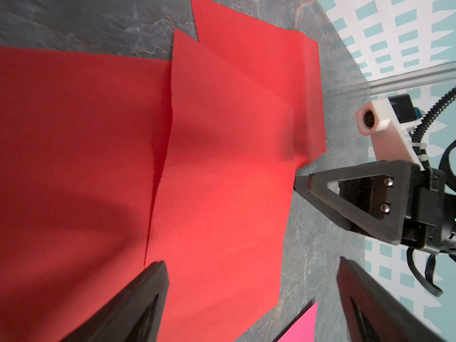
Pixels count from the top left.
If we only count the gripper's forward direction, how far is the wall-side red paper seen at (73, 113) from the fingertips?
approx. 24 millimeters
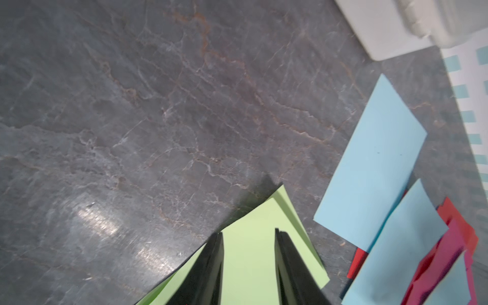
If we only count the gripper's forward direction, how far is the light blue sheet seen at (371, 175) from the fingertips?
approx. 138 millimeters
